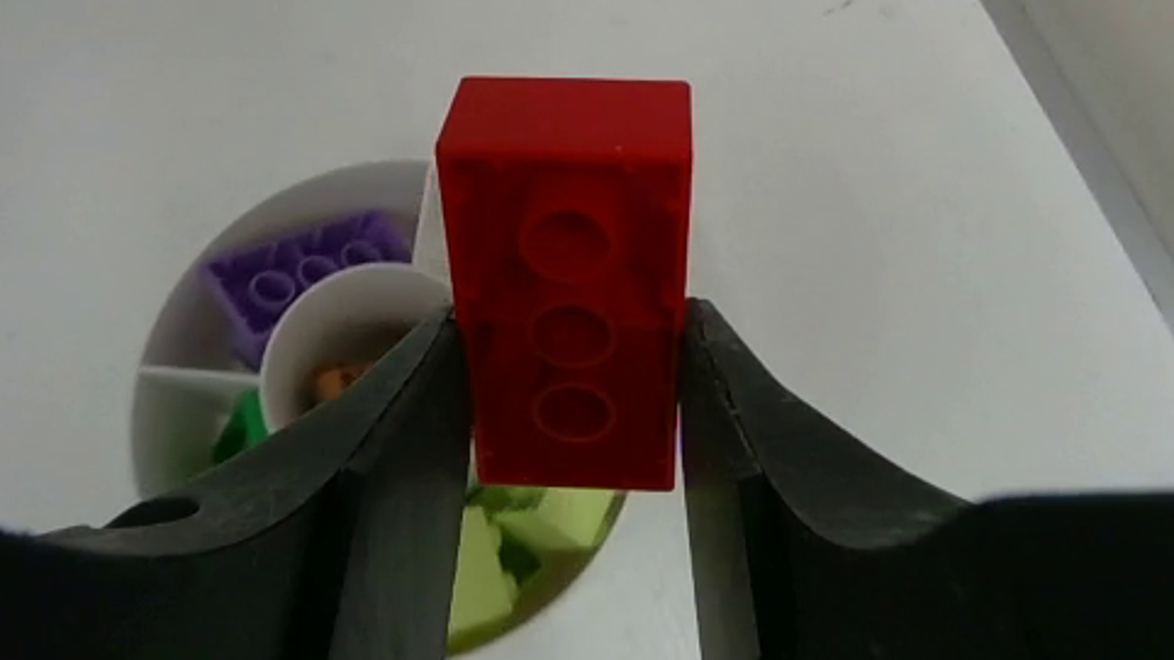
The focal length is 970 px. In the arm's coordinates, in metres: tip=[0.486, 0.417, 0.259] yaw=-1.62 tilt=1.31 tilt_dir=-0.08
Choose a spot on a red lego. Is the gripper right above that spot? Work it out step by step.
Red lego: at (566, 176)
Spot straight below the gripper: (577, 326)
Gap right in the picture ≈ -0.003 m
Gap up in the picture ≈ 0.008 m
Picture right, in the arm's axes = (cos(yaw), sin(yaw)) = (cos(-1.62), sin(-1.62)) = (-0.049, -0.999)
Picture up, in the arm's axes = (-sin(yaw), cos(yaw)) = (0.999, -0.049)
Move = gap right × picture right + gap up × picture up = -0.003 × (-0.049, -0.999) + 0.008 × (0.999, -0.049) = (0.008, 0.003) m
Target = tip + move = (0.486, 0.417) + (0.008, 0.003) = (0.494, 0.420) m
Distance to move = √(0.008² + 0.003²) = 0.009 m
Lined up (within 0.02 m)? 0.009 < 0.02, so yes
